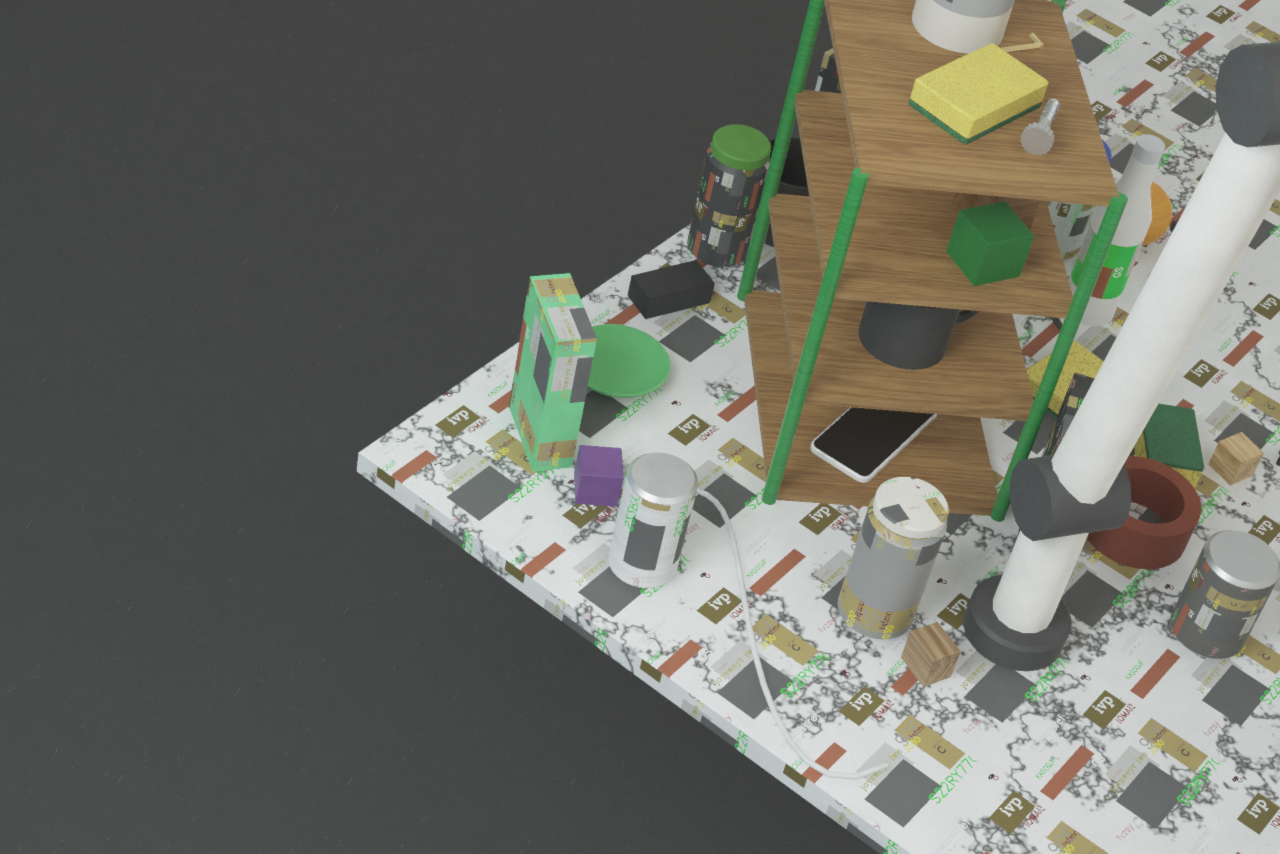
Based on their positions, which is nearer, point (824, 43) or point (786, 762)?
point (786, 762)

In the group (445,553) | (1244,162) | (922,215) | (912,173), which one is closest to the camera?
(1244,162)

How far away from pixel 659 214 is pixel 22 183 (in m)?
0.954

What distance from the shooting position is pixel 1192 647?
2.228 m

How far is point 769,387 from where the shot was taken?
94.28 inches

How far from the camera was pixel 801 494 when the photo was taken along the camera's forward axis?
229.1cm

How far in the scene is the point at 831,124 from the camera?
2.284m

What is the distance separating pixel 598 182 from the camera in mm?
3634

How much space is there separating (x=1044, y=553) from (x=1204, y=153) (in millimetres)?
922

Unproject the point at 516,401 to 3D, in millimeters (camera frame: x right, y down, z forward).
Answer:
(-122, -25, 2299)

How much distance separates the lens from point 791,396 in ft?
7.193

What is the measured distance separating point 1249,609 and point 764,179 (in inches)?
26.76

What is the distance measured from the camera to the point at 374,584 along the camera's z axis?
117.00 inches

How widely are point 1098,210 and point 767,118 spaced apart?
54.96 inches

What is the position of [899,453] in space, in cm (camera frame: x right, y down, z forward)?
(26.2, 2.7, 235.5)

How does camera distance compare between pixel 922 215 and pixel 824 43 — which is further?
pixel 824 43

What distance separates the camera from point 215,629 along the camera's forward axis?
287.9 centimetres
